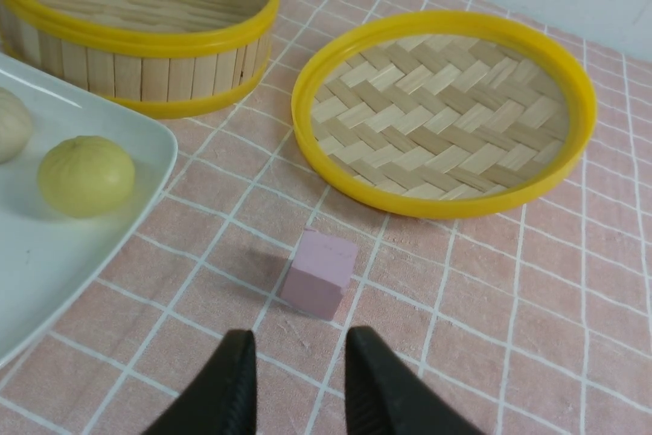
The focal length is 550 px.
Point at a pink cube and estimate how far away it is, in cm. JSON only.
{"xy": [320, 270], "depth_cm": 30.7}
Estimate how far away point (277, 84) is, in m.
0.476
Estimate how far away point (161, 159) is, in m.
0.359
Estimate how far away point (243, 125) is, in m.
0.431
